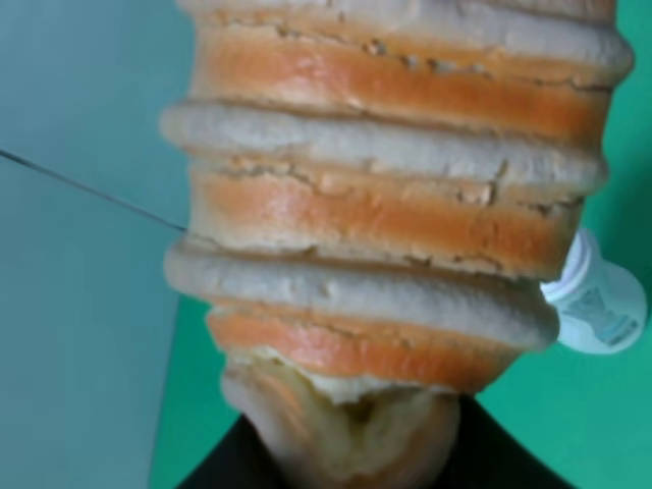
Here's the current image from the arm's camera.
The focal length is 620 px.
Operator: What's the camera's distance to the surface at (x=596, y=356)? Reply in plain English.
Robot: It's about 33.6 cm away.
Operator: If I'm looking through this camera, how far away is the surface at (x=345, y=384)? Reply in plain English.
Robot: About 7.5 cm from the camera.
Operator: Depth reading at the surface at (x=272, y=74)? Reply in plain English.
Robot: The depth is 7.1 cm.
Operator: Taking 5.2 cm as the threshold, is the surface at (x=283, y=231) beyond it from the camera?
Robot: yes
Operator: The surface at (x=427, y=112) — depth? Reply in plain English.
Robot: Roughly 7.2 cm from the viewpoint.
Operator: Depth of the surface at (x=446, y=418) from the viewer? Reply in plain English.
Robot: Roughly 7.9 cm from the viewpoint.
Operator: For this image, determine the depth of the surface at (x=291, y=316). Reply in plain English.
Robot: Approximately 7.3 cm.
